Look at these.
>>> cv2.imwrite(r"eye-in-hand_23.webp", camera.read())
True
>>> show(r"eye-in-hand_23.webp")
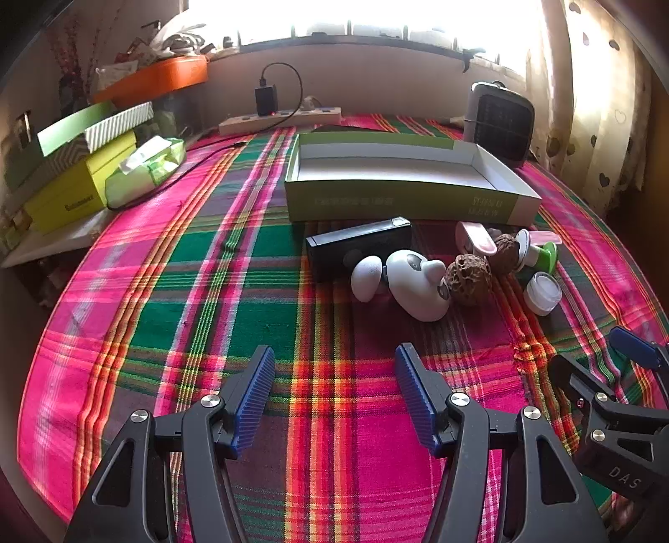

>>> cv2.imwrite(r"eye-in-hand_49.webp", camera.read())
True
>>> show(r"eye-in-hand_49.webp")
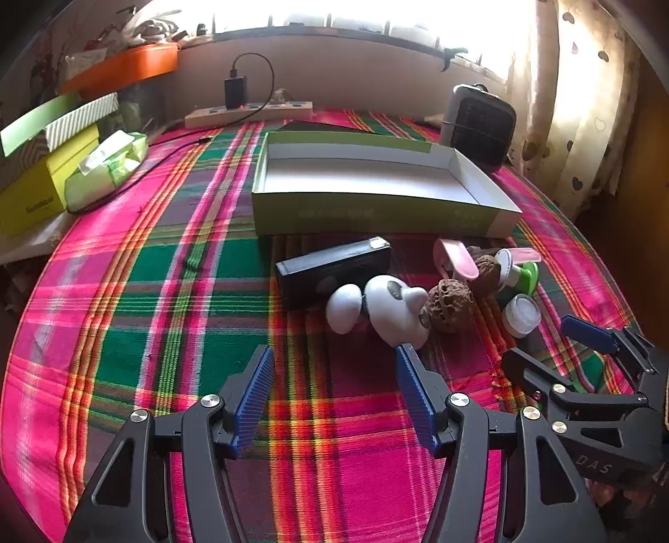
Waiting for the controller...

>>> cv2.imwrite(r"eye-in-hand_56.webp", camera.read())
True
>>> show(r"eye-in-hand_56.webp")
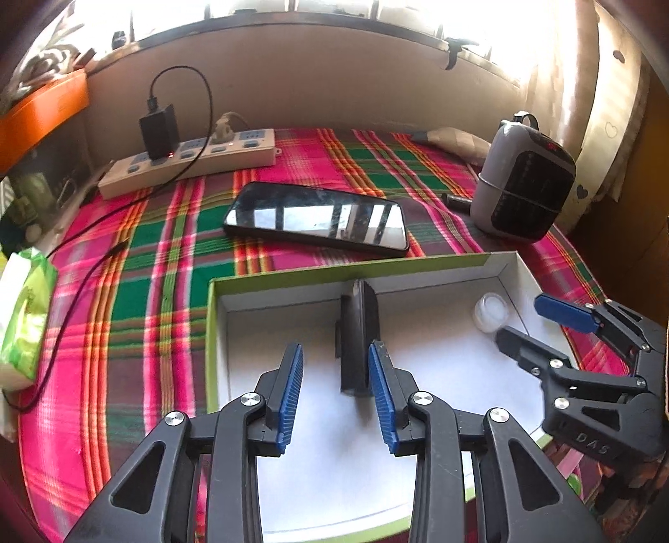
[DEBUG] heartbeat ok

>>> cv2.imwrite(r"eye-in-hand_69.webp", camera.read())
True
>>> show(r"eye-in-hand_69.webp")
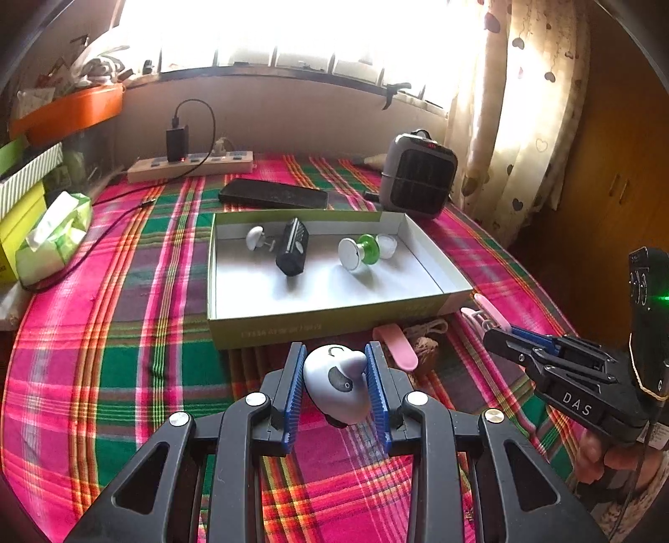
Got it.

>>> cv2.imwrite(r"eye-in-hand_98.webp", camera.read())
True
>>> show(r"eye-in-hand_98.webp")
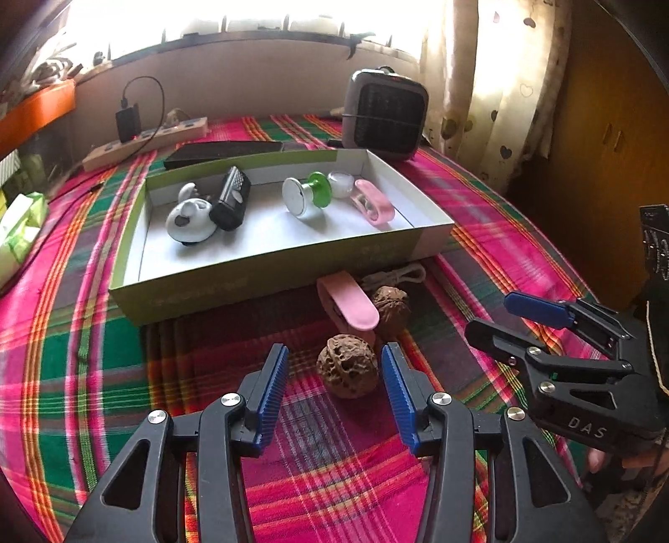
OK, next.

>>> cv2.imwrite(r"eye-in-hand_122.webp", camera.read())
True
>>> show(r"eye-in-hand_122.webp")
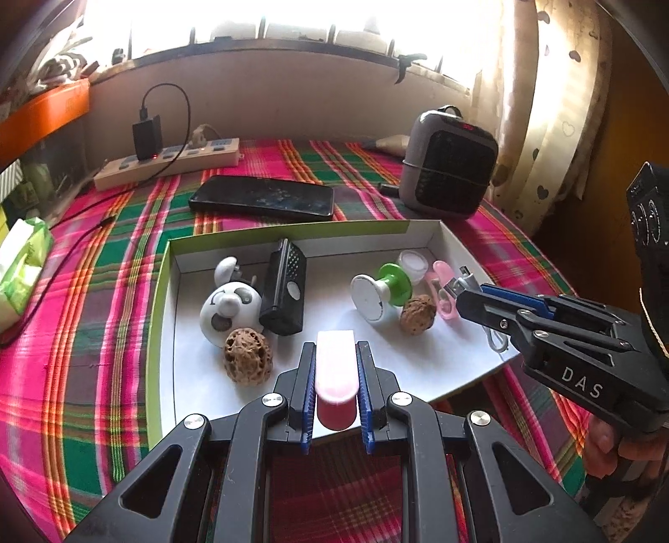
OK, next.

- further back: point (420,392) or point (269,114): point (269,114)
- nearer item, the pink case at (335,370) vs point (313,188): the pink case at (335,370)
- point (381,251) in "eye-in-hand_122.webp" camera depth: 23.7cm
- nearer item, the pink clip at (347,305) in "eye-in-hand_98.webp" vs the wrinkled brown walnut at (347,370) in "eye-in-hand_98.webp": the wrinkled brown walnut
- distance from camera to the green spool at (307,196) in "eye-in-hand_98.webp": 19.8cm
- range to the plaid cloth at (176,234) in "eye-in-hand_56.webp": 20.4cm
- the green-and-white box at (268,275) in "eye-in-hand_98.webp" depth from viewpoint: 14.3cm
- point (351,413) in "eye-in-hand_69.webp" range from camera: 9.5cm
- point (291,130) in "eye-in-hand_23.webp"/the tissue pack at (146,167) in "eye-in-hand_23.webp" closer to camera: the tissue pack at (146,167) in "eye-in-hand_23.webp"
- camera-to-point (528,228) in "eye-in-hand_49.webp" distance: 24.8cm
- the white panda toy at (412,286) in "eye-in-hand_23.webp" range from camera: 12.7cm
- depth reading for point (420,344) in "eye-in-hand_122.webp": 17.5cm
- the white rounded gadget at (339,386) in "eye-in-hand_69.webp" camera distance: 9.6cm
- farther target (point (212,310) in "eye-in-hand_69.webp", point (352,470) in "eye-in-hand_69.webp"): point (212,310) in "eye-in-hand_69.webp"
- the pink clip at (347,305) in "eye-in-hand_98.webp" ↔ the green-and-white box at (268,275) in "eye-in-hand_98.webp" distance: 4.8cm
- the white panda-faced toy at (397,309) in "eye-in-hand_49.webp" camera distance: 12.3cm
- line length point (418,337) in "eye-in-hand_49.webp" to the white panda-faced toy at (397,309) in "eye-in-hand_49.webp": 1.9cm
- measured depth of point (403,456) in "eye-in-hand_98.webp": 10.5cm
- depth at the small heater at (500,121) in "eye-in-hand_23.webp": 27.3cm
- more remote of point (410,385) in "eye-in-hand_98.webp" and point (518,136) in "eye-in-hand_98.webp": point (518,136) in "eye-in-hand_98.webp"
